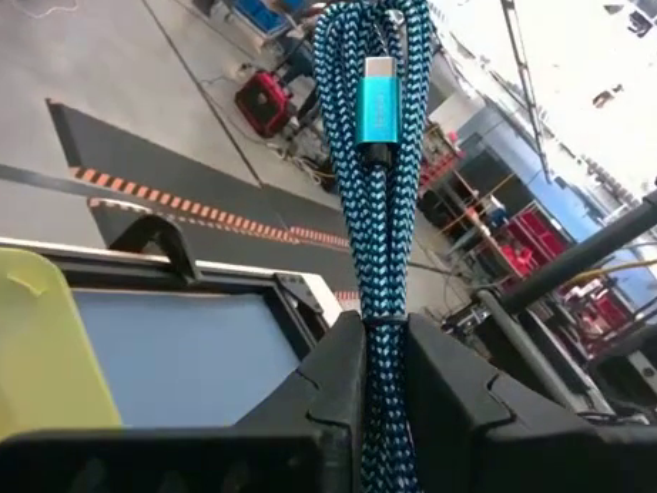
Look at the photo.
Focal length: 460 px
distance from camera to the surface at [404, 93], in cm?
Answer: About 11.4 cm.
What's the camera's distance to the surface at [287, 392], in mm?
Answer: 68 mm or so.
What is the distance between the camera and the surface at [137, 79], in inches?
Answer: Roughly 114.8 in from the viewpoint.
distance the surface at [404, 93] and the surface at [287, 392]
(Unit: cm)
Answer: It comes to 7.9 cm.
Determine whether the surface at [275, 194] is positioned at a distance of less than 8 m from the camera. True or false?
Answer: true
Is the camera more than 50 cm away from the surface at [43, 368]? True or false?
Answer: false
